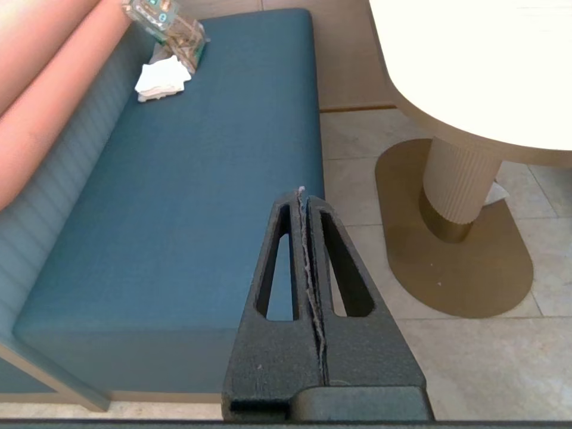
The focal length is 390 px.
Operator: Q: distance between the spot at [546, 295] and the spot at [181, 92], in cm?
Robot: roughly 110.7 cm
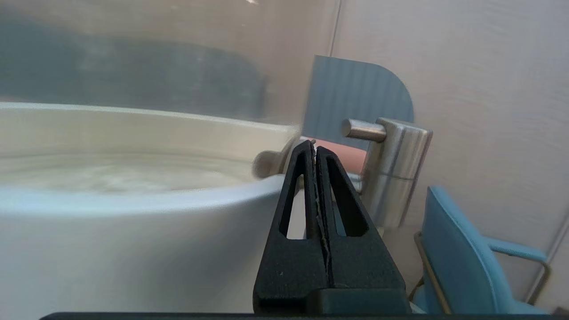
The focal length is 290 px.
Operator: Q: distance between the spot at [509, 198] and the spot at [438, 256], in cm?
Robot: roughly 45.9 cm
